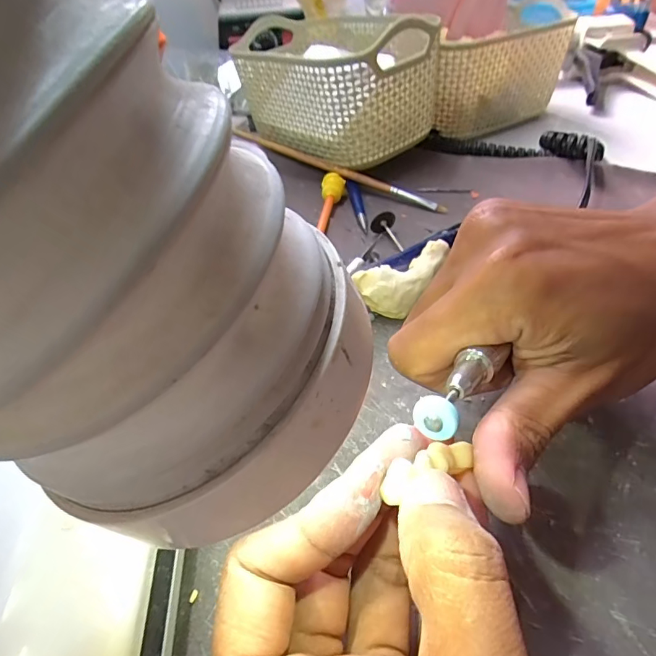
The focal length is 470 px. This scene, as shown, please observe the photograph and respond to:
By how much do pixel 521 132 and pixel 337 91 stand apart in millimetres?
228

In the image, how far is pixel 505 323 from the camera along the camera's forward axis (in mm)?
144

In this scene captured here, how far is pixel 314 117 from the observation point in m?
0.35

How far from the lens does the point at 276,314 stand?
6.4 centimetres

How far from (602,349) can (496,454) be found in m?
0.05

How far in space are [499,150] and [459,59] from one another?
7.8 centimetres

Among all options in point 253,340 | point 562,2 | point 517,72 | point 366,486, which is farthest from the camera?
point 562,2

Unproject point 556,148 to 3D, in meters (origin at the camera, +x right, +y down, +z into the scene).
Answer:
(0.180, -0.142, 0.369)

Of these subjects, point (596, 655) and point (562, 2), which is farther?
point (562, 2)

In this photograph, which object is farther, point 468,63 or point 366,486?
point 468,63

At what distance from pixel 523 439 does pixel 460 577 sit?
0.06 m

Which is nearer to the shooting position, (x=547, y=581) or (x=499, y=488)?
(x=499, y=488)

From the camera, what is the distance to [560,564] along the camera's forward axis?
15.9cm

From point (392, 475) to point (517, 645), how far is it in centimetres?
4.5

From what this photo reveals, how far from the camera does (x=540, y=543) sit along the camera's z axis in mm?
164

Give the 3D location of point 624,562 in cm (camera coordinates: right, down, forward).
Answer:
(10.1, 8.0, 15.9)

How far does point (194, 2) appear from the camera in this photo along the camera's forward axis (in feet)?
2.09

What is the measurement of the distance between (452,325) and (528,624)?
9.6 cm

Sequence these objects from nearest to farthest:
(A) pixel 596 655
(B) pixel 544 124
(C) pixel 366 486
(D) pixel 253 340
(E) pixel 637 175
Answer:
(D) pixel 253 340, (C) pixel 366 486, (A) pixel 596 655, (E) pixel 637 175, (B) pixel 544 124

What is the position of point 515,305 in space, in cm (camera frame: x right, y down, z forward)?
(5.7, -0.7, 14.1)

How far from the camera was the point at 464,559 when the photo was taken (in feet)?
0.30

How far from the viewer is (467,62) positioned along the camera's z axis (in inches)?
14.68

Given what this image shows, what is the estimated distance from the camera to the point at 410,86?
342 mm
